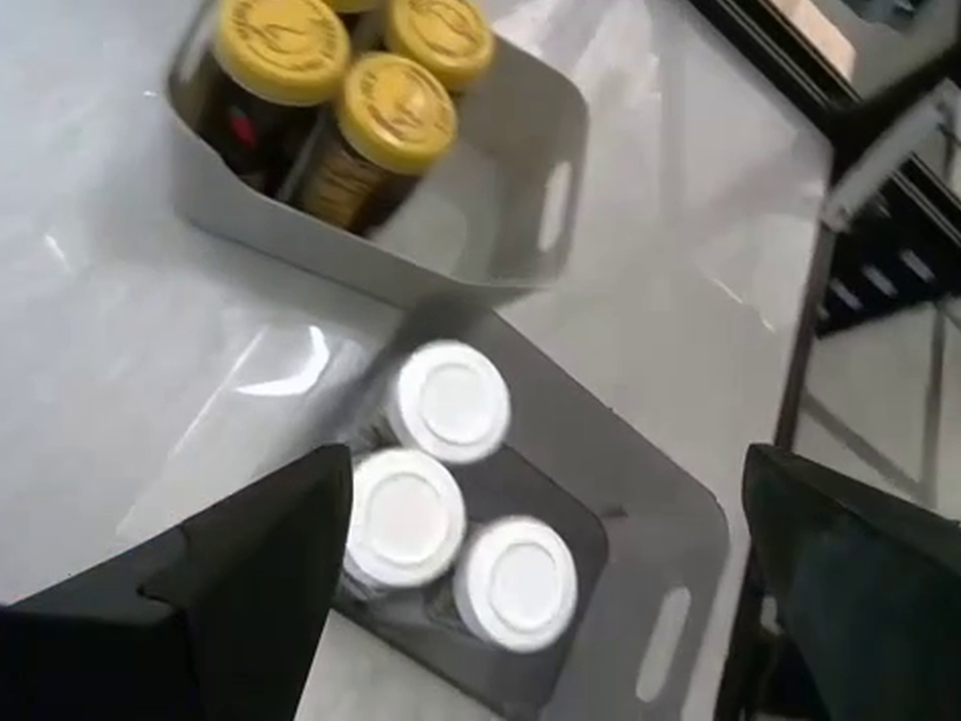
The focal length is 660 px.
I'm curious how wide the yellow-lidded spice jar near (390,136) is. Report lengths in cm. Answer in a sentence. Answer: From the image, the width of the yellow-lidded spice jar near (390,136) is estimated at 4.1 cm.
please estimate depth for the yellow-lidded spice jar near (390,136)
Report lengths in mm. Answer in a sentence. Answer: The distance between the lens and the yellow-lidded spice jar near (390,136) is 257 mm.
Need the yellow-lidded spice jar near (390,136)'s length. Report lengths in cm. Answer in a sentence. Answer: Lengthwise, the yellow-lidded spice jar near (390,136) comes in at around 8.4 cm.
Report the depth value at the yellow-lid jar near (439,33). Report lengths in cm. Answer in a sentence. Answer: The yellow-lid jar near (439,33) is at a depth of 28.3 cm.
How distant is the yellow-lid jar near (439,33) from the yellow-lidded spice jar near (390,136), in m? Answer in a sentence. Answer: From the yellow-lidded spice jar near (390,136) to the yellow-lid jar near (439,33) it is 0.063 m.
